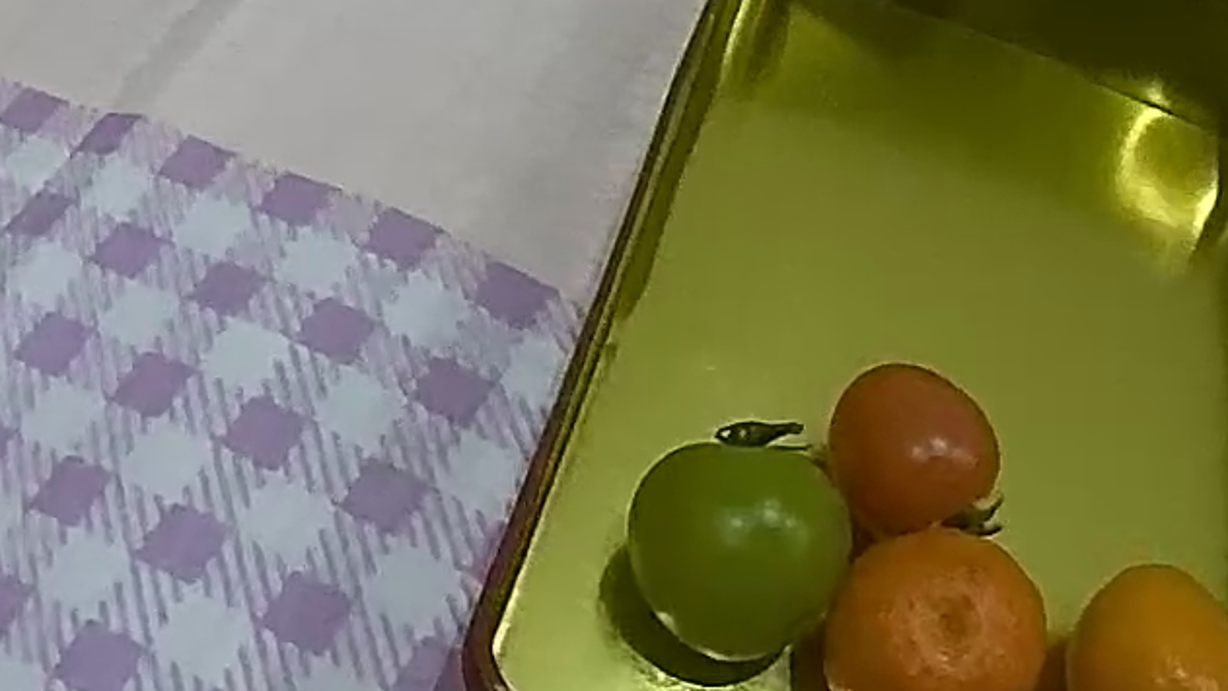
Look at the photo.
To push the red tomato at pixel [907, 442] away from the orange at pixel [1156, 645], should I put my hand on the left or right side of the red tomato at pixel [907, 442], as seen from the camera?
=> right
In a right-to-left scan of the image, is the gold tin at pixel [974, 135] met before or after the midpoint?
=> before
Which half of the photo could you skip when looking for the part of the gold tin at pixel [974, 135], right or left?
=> left
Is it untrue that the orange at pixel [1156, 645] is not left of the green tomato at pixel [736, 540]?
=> no
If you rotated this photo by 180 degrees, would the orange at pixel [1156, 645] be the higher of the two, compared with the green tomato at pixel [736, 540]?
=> yes
